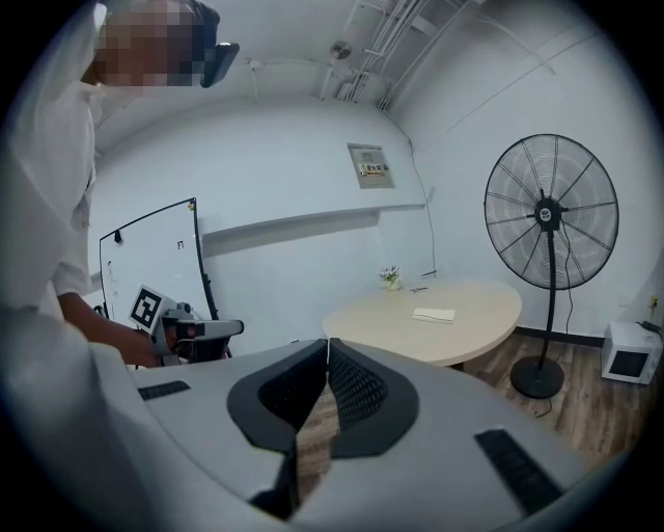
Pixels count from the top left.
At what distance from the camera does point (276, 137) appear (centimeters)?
124.2 centimeters
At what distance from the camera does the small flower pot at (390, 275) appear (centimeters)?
108.6 centimeters
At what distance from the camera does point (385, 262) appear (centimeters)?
163.3 centimeters
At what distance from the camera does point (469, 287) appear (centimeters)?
71.6 centimeters
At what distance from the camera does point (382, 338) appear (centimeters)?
50.3 centimeters
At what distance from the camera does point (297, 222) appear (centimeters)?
139.8 centimeters
